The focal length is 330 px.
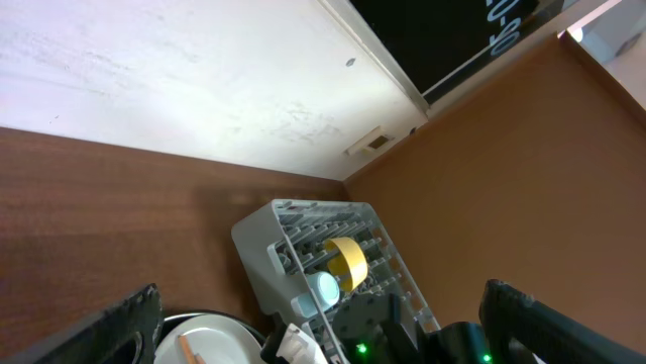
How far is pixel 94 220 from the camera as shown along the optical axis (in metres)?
0.415

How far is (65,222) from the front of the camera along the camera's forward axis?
0.386 metres

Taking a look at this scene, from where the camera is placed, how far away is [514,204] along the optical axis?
0.914 meters

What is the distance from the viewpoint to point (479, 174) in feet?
3.191

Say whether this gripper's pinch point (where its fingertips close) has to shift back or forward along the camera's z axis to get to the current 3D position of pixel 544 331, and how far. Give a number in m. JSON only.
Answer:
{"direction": "back", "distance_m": 0.027}

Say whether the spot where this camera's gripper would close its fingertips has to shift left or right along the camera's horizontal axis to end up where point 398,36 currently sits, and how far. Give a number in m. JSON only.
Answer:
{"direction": "right", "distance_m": 0.158}

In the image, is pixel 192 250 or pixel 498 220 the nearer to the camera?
pixel 192 250

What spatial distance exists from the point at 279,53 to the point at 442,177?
0.714m

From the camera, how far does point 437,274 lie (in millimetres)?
991

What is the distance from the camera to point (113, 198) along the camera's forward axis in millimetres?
454

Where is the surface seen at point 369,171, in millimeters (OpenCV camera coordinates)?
(164, -41, 1160)

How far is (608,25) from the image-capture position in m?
0.932

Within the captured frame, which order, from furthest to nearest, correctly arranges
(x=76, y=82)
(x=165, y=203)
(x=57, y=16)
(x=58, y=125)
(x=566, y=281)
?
(x=566, y=281) > (x=165, y=203) > (x=58, y=125) > (x=76, y=82) > (x=57, y=16)

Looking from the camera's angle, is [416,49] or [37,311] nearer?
[37,311]

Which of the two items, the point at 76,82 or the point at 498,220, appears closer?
the point at 76,82

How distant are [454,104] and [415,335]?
894 millimetres

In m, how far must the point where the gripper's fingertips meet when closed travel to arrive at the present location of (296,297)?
0.455

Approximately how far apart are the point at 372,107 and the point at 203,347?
611 millimetres

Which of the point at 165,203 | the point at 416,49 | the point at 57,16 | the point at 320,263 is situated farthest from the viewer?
the point at 416,49

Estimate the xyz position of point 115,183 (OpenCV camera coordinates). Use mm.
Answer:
(-299, 1, 469)

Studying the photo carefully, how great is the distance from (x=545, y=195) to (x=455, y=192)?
0.758 feet

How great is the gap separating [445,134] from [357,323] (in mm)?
866

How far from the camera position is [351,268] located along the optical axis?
2.139 ft

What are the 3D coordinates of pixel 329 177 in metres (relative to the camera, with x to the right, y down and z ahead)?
(0.020, -0.019, 1.111)

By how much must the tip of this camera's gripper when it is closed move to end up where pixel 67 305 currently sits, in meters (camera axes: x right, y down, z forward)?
(-0.269, 0.096, 0.247)

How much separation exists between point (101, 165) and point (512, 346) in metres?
0.537

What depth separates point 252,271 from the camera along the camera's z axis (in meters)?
0.562
